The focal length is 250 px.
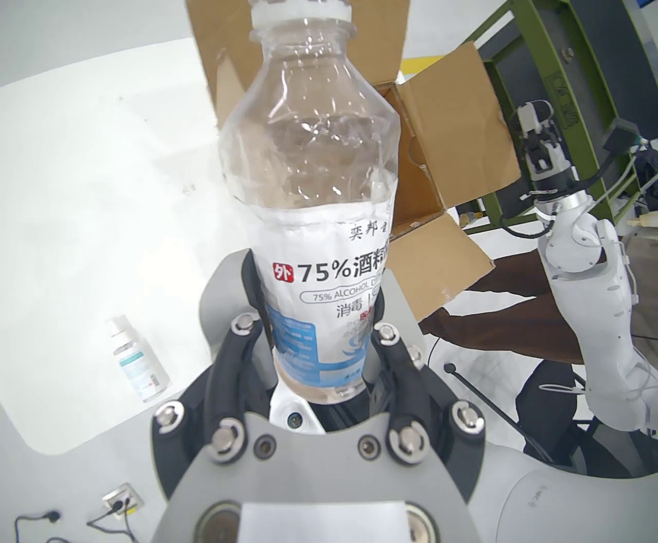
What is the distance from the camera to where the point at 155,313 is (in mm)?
408

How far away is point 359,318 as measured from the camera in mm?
102

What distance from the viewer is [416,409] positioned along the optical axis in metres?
0.068

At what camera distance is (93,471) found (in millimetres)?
807

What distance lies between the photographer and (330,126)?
0.069 meters

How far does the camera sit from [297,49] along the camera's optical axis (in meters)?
0.067

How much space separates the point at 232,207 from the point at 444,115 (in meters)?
0.397

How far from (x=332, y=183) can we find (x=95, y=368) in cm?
50.8

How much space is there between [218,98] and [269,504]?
35.5 cm

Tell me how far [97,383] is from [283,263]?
48.8 cm

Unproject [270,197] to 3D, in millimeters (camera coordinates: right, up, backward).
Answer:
(-15, 23, -74)

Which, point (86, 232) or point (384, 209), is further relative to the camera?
point (86, 232)

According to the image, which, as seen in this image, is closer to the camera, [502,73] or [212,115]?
[212,115]

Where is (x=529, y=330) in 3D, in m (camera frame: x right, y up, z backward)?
(0.632, -0.173, -0.711)

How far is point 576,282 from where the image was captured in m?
0.401

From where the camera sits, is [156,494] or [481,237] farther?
[481,237]

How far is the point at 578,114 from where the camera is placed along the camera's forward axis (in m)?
0.608
